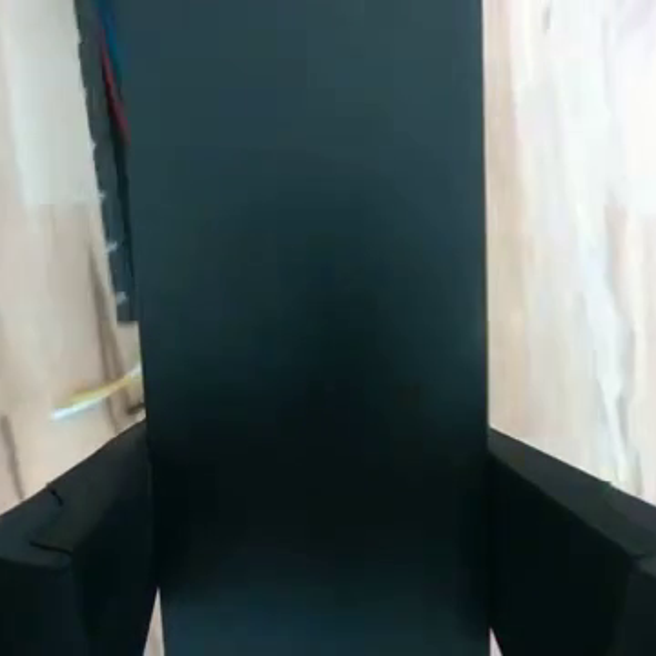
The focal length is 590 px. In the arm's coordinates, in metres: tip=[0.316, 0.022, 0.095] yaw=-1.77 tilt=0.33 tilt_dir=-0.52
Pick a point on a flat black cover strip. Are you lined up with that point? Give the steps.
Flat black cover strip: pixel (301, 274)
Spot straight below the gripper: (309, 431)
Error right in the picture ≈ -0.007 m
Error up in the picture ≈ 0.028 m
Picture right, in the arm's axes = (cos(yaw), sin(yaw)) = (cos(-1.77), sin(-1.77)) = (-0.198, -0.980)
Picture up, in the arm's axes = (-sin(yaw), cos(yaw)) = (0.980, -0.198)
Move = error right × picture right + error up × picture up = -0.007 × (-0.198, -0.980) + 0.028 × (0.980, -0.198) = (0.029, 0.001) m
Goal = tip + move = (0.316, 0.022) + (0.029, 0.001) = (0.345, 0.023) m
Distance to move = √(0.029² + 0.001²) = 0.029 m
Lined up (within 0.02 m)? 0.029 ≥ 0.02, so no
